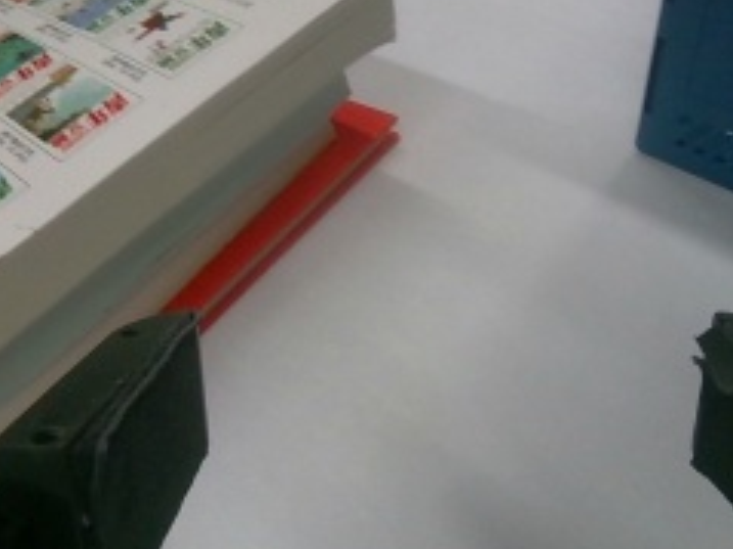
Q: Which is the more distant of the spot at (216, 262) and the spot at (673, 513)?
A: The spot at (216, 262).
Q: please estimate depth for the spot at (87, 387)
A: 7.5 centimeters.
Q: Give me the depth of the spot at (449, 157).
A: 23.0 centimeters.
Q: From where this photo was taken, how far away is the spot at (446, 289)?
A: 19.3 centimeters.
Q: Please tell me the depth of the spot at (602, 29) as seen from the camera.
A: 26.7 centimeters.
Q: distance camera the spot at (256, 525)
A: 15.7 centimeters.
